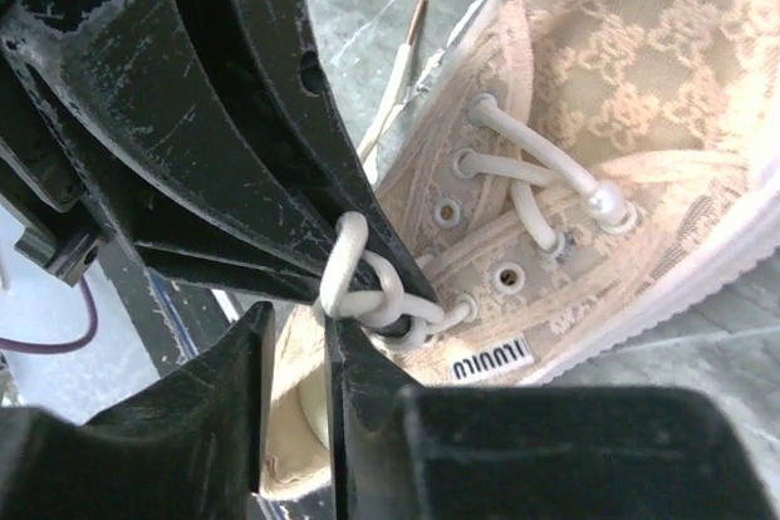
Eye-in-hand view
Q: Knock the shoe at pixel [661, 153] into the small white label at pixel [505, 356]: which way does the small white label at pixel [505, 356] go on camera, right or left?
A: Left
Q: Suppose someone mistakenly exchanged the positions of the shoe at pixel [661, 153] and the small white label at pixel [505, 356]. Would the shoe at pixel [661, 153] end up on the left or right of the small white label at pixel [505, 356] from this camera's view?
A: Left
